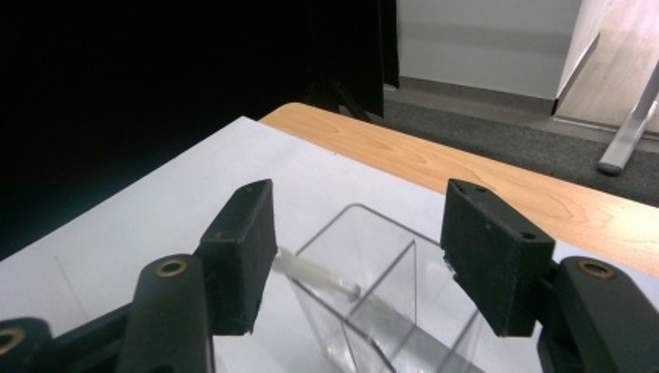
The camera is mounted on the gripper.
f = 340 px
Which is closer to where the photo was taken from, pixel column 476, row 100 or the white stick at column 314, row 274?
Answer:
the white stick at column 314, row 274
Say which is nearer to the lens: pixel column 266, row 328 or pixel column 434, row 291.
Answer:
pixel column 434, row 291
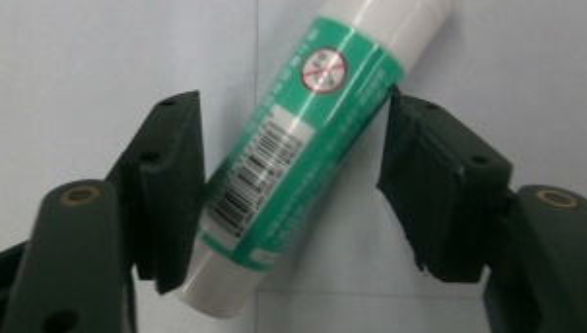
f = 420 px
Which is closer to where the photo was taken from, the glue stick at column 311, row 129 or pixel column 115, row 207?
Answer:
pixel column 115, row 207
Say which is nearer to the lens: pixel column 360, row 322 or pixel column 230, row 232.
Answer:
pixel column 230, row 232
